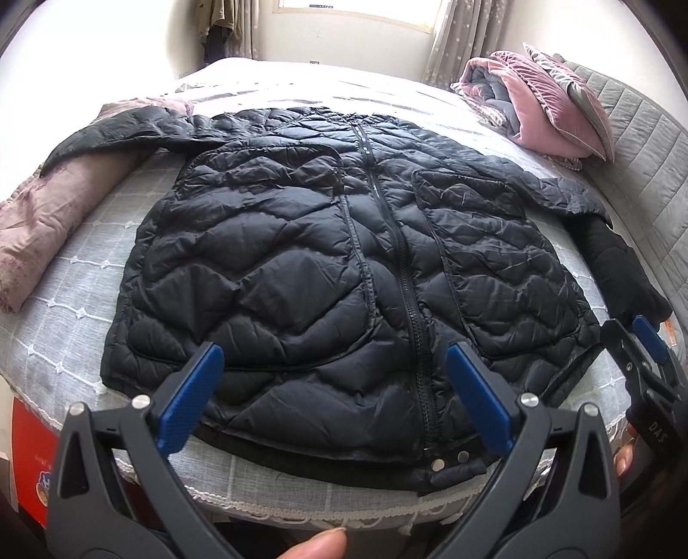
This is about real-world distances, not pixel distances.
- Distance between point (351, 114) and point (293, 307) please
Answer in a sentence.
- A string stretched from point (351, 114) to point (293, 307) would measure 562 millimeters.
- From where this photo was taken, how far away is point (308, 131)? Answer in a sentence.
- From the viewpoint of this photo, point (308, 131) is 435 millimeters away.
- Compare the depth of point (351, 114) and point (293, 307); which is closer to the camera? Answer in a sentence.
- Between point (351, 114) and point (293, 307), the one more in the foreground is point (293, 307).
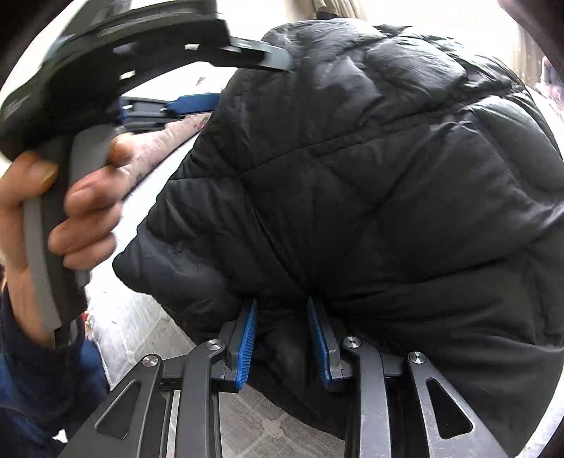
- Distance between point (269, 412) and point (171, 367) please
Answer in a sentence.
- A string stretched from point (269, 412) to point (171, 367) would measure 108 millimeters.
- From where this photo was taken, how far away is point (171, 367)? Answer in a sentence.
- From the viewpoint of this photo, point (171, 367) is 67 millimeters away.
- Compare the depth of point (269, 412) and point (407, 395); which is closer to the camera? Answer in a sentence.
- Between point (269, 412) and point (407, 395), the one more in the foreground is point (407, 395).
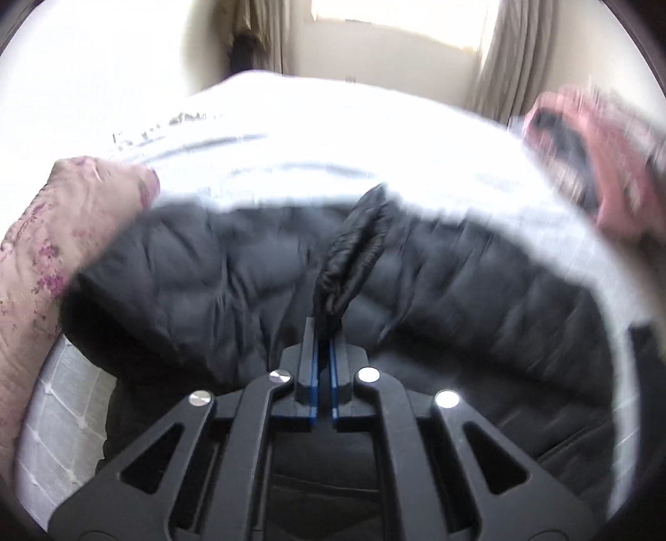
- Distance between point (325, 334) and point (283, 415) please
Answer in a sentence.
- A string stretched from point (325, 334) to point (283, 415) would measure 42 millimeters.
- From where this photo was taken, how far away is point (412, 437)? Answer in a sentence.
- From the viewpoint of this photo, point (412, 437) is 50 millimeters away.
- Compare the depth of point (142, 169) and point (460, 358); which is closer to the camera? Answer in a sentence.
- Between point (142, 169) and point (460, 358), the one more in the foreground is point (460, 358).
